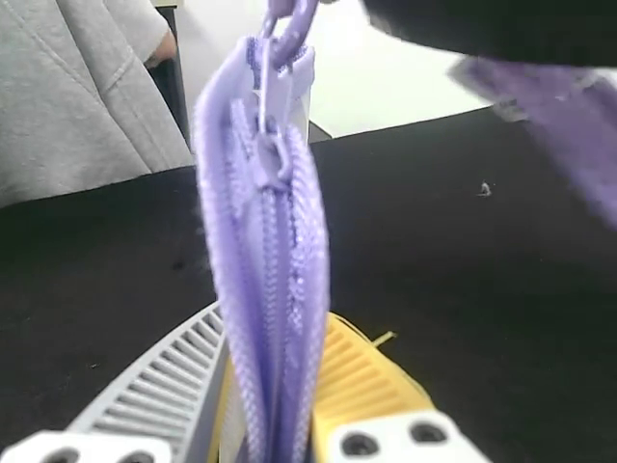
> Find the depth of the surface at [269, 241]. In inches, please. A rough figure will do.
4in
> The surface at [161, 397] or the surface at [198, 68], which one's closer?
The surface at [161, 397]
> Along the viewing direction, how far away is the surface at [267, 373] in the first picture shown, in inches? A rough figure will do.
4in
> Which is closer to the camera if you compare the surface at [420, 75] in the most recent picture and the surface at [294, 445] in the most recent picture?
The surface at [294, 445] in the most recent picture
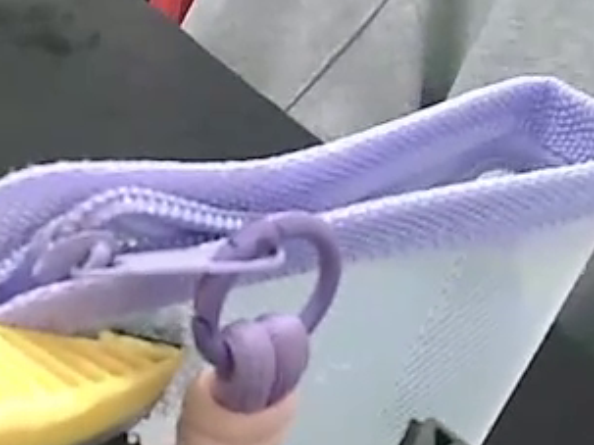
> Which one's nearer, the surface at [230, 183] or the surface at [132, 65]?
The surface at [230, 183]
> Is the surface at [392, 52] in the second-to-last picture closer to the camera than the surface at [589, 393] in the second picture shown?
Nope
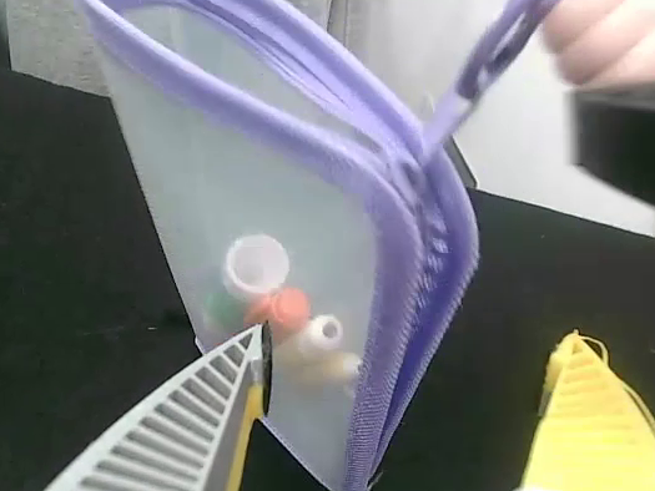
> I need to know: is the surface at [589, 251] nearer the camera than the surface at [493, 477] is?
Nope
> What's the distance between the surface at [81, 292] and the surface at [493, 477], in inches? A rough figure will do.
11in
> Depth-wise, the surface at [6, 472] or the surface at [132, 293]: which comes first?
The surface at [6, 472]
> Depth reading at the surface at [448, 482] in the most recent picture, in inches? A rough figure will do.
13in
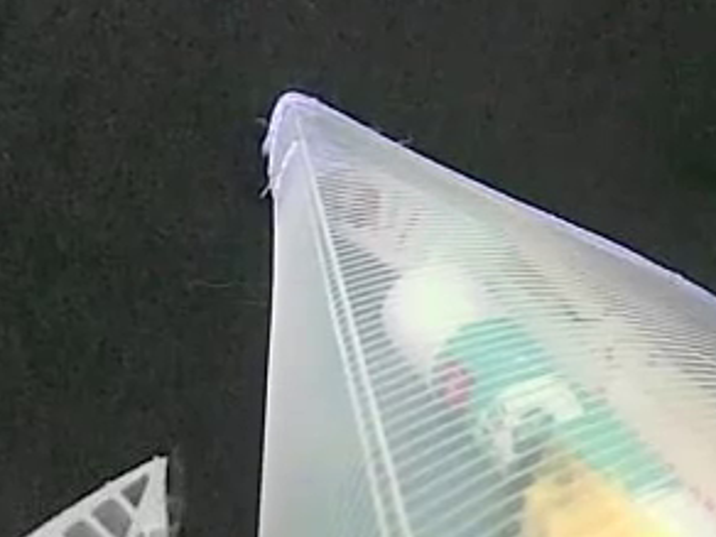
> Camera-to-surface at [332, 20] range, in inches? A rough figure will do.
11in
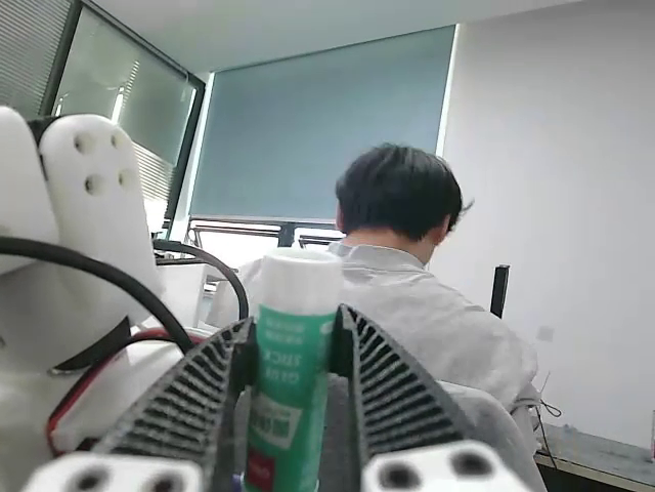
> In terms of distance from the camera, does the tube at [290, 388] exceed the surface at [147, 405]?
Yep
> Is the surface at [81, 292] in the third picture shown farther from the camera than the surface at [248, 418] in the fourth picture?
Yep
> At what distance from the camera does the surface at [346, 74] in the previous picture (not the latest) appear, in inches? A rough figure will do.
11in
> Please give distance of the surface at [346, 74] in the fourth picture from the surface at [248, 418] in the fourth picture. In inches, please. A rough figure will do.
4in
